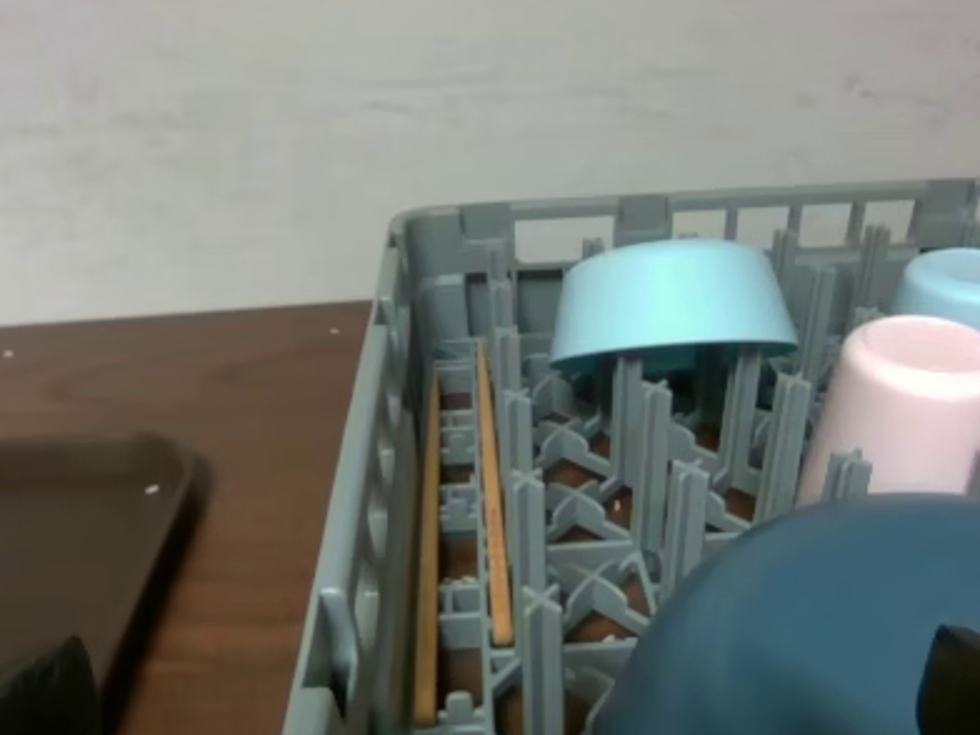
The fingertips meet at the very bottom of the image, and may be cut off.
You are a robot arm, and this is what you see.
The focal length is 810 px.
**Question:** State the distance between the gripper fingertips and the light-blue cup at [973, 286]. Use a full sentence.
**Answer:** The light-blue cup at [973, 286] is located 31.3 centimetres from the end effector's fingertips.

